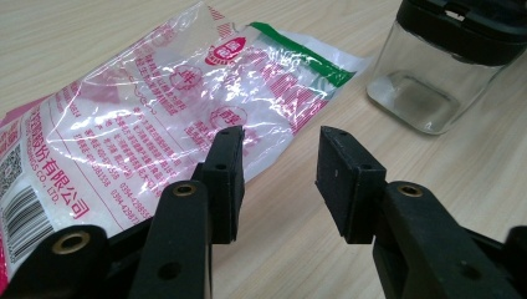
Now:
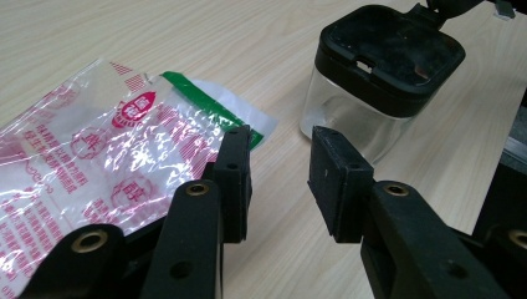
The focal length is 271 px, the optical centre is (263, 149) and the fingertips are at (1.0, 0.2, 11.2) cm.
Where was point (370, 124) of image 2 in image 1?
[444, 86]
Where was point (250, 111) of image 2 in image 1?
[338, 54]
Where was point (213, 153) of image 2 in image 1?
[303, 89]
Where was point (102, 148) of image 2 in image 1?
[198, 81]
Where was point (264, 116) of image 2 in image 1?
[353, 58]
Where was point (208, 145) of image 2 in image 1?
[297, 82]
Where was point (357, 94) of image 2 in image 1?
[443, 43]
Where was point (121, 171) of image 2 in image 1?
[216, 100]
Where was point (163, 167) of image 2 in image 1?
[255, 99]
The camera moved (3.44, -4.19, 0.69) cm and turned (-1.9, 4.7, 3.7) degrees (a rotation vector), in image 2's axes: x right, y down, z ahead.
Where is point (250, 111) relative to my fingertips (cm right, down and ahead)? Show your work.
In image 1: (338, 54)
Lens distortion: small
Without the rotation = (338, 54) rotated by (1.9, -4.7, -3.7) degrees = (309, 42)
Disparity in y = 42 - 111 = -69 px
Pixels from centre = 42 - 149 = -107 px
Depth = (focal length * move down - pixels from centre * move ahead) / disparity = (271 * (-4.19) - (-107) * 0.69) / (-69) = (-1135.49 - (-73.83)) / (-69) = -1061.66 / (-69) = 15.4 cm
Right of the camera = (x - centre x) * depth / focal length = (250 - 263) * 15.4 / 271 = -0.7 cm
Down from the camera = (y - centre y) * depth / focal length = (111 - 149) * 15.4 / 271 = -2.2 cm
Offset = (right, down, depth) - fingertips = (-0.7, -2.2, 15.4) - (1.0, 0.2, 11.2) = (-1.7, -2.4, 4.2) cm
If I closed now, would that point be between the fingertips? no
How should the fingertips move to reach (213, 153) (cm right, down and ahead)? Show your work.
In image 1: (303, 89)
Lens distortion: small
Without the rotation = (303, 89) rotated by (1.9, -4.7, -3.7) degrees = (277, 78)
Disparity in y = 78 - 153 = -75 px
Pixels from centre = 78 - 149 = -71 px
Depth = (focal length * move down - pixels from centre * move ahead) / disparity = (271 * (-4.19) - (-71) * 0.69) / (-75) = (-1135.49 - (-48.99)) / (-75) = -1086.5 / (-75) = 14.5 cm
Right of the camera = (x - centre x) * depth / focal length = (213 - 263) * 14.5 / 271 = -2.7 cm
Down from the camera = (y - centre y) * depth / focal length = (153 - 149) * 14.5 / 271 = 0.2 cm
Offset = (right, down, depth) - fingertips = (-2.7, 0.2, 14.5) - (1.0, 0.2, 11.2) = (-3.7, 0.0, 3.3) cm
If I closed now, would that point be between the fingertips? no
